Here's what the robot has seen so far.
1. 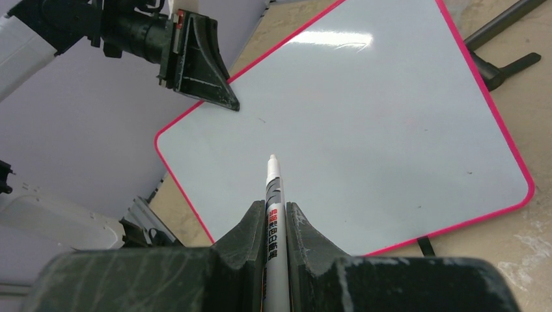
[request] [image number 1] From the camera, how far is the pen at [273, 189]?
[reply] Approximately 5.8 inches.
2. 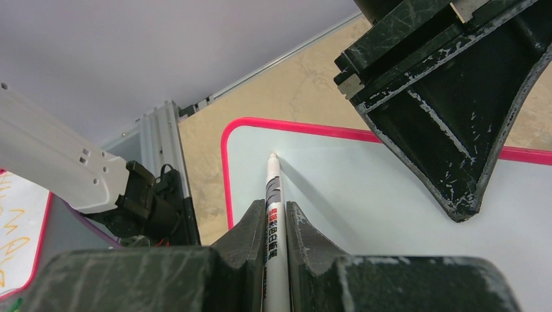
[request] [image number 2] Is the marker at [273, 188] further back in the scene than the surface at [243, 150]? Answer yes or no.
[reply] No
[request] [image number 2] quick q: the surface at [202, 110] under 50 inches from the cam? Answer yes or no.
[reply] Yes
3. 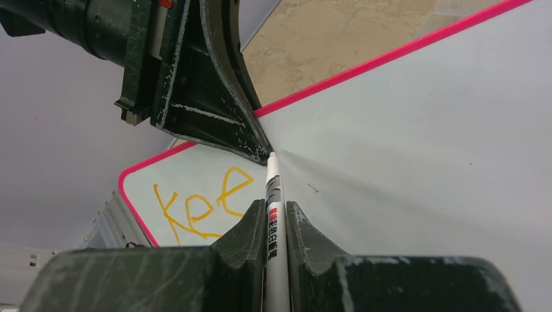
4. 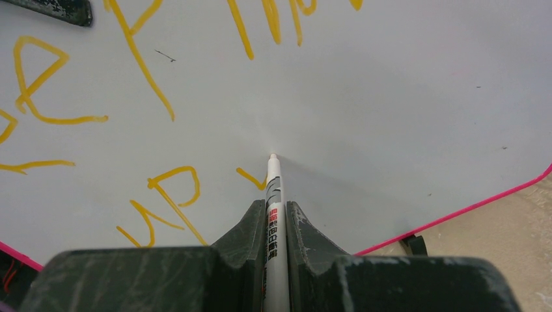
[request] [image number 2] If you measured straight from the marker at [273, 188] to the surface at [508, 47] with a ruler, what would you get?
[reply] It's about 4.4 inches.
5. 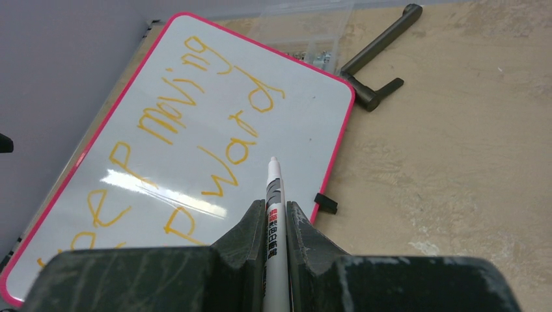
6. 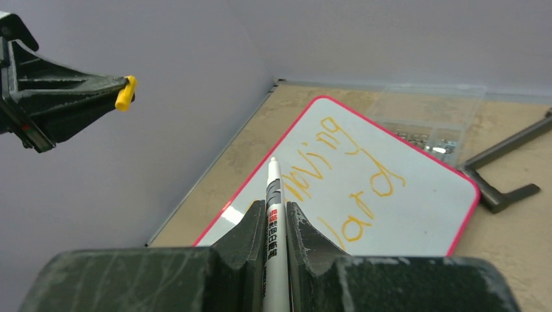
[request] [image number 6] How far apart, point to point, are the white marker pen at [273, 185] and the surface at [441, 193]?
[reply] Looks like 14.3 inches.
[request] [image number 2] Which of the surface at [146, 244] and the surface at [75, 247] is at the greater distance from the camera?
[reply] That's the surface at [75, 247].
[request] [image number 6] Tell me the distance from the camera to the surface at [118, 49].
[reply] That's 25.7 inches.
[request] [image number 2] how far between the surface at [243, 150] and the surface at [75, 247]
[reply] 20.2 inches or so.
